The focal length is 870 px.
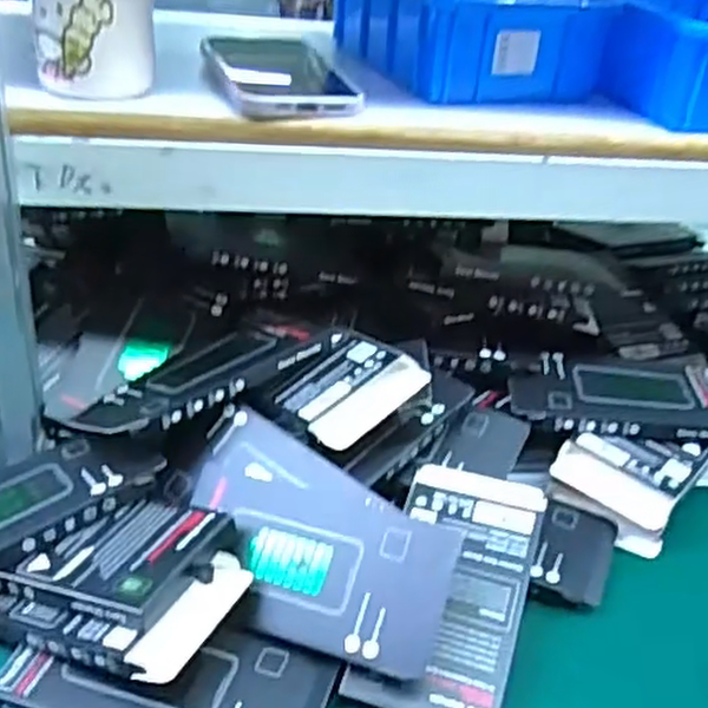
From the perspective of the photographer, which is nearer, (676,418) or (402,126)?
(402,126)

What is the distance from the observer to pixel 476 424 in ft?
1.819

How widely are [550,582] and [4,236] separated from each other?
354 mm

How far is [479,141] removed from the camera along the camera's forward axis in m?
0.498

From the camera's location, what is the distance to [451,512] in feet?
1.638

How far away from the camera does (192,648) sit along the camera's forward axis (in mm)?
414

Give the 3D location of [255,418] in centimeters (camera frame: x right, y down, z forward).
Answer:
(-5.8, 3.8, 51.9)

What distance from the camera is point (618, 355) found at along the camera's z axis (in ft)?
2.154

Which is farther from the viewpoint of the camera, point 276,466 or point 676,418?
point 676,418

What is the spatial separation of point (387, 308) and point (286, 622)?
24.9 cm

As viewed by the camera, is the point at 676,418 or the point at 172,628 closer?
the point at 172,628

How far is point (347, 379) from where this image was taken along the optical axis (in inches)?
20.73

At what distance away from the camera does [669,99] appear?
0.523m

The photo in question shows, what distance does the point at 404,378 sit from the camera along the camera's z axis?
1.716ft

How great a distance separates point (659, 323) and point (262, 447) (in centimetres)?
35.5

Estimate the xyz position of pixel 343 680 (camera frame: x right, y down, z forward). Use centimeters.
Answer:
(-0.5, 16.1, 43.2)

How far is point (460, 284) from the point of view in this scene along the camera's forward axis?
63.5 centimetres

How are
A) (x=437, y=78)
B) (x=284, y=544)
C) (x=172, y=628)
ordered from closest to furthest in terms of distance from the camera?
(x=172, y=628) < (x=284, y=544) < (x=437, y=78)

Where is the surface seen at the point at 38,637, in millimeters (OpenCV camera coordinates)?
(-153, 138, 429)

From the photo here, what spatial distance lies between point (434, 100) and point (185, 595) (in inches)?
12.53

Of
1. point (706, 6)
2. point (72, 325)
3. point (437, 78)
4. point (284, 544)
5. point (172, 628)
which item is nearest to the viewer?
point (172, 628)

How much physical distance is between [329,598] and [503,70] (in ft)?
1.082

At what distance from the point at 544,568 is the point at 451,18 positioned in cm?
32.5
